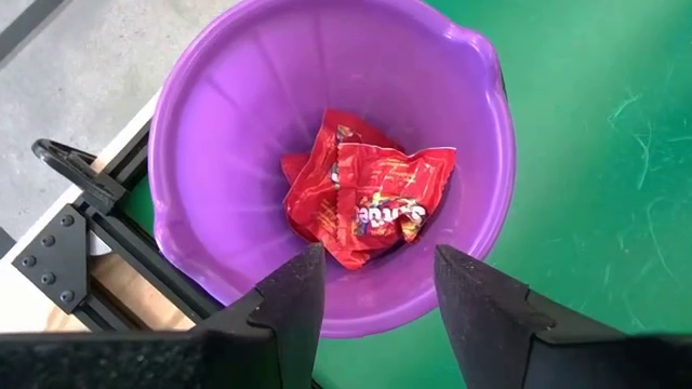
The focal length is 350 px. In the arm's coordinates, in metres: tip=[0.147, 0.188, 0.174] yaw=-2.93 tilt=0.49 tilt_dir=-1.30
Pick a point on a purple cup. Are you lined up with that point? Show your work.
Purple cup: at (373, 58)
Going straight down, the gripper lands at: (371, 253)
Offset right in the image ≈ 0.002 m
Offset up in the image ≈ 0.112 m
Image right, in the arm's axes = (cos(yaw), sin(yaw)) = (cos(-2.93), sin(-2.93)) = (-0.978, -0.210)
Image up, in the arm's axes = (-sin(yaw), cos(yaw)) = (0.210, -0.978)
Move = offset right × image right + offset up × image up = 0.002 × (-0.978, -0.210) + 0.112 × (0.210, -0.978) = (0.022, -0.110) m
Target = tip + move = (0.147, 0.188) + (0.022, -0.110) = (0.169, 0.078) m
Length of the move = √(0.022² + (-0.110)²) = 0.112 m
Lined up (within 0.02 m)? 0.112 ≥ 0.02, so no
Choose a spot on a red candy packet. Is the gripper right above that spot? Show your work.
Red candy packet: at (310, 198)
Going straight down, the gripper lands at: (371, 253)
Offset right in the image ≈ -0.040 m
Offset up in the image ≈ 0.036 m
Image right, in the arm's axes = (cos(yaw), sin(yaw)) = (cos(-2.93), sin(-2.93)) = (-0.978, -0.210)
Image up, in the arm's axes = (-sin(yaw), cos(yaw)) = (0.210, -0.978)
Move = offset right × image right + offset up × image up = -0.040 × (-0.978, -0.210) + 0.036 × (0.210, -0.978) = (0.047, -0.027) m
Target = tip + move = (0.147, 0.188) + (0.047, -0.027) = (0.194, 0.161) m
Length of the move = √(0.047² + (-0.027)²) = 0.054 m
Lined up (within 0.02 m)? 0.054 ≥ 0.02, so no
